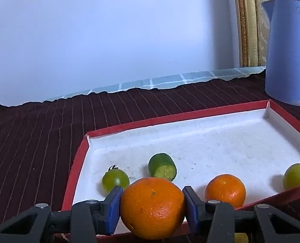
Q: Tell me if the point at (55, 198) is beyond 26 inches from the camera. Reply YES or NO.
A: NO
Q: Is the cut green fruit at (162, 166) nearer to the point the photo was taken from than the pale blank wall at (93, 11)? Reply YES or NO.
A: YES
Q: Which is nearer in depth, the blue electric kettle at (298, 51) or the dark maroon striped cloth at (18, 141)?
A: the blue electric kettle
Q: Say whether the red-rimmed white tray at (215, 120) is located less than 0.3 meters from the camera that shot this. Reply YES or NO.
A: NO
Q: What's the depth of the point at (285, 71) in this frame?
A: 40.6 centimeters
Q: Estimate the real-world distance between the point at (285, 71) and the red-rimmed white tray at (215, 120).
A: 20.9 centimeters
